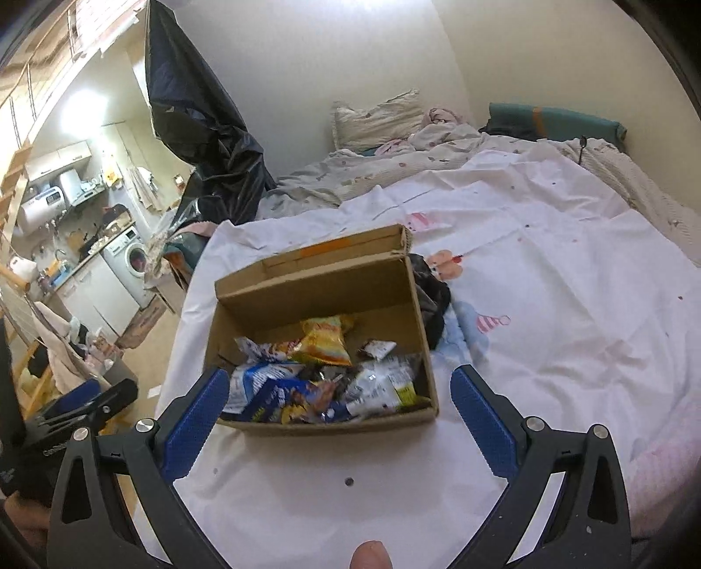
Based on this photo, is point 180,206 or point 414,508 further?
point 180,206

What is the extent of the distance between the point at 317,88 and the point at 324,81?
0.206ft

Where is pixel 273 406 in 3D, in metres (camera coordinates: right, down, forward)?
(-0.071, 0.124, 0.265)

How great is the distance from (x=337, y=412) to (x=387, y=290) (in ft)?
0.57

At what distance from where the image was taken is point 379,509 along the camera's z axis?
0.21 metres

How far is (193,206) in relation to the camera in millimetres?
746

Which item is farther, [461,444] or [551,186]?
[551,186]

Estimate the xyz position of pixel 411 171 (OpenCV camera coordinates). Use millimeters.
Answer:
(254, -424, 861)

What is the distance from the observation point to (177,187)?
3.10 metres

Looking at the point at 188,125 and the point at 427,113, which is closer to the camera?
the point at 188,125

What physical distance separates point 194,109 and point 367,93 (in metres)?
1.02

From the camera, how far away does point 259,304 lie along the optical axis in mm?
387

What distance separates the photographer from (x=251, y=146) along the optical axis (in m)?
0.89

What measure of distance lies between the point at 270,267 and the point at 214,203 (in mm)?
427

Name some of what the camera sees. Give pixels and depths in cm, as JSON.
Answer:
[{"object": "dark cloth", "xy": [432, 293], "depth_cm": 40.0}, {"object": "box", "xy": [316, 288], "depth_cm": 36.0}, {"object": "yellow bag", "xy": [326, 342], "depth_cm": 32.8}]

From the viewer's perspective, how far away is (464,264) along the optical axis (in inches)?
17.82

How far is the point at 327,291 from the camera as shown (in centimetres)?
36.4

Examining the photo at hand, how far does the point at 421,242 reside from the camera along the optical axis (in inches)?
22.12
